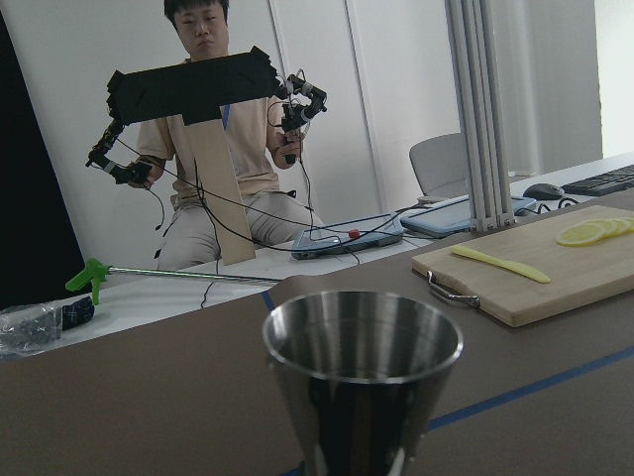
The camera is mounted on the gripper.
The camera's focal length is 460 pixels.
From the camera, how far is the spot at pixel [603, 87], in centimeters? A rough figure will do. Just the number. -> 226
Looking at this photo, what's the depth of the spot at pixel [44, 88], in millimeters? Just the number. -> 2210
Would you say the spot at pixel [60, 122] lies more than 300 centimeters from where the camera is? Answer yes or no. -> No.
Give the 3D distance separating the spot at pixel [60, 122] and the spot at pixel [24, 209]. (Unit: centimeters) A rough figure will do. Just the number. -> 46
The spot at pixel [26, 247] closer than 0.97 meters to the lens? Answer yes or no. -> No.
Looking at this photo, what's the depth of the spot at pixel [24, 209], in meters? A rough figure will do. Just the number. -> 2.18
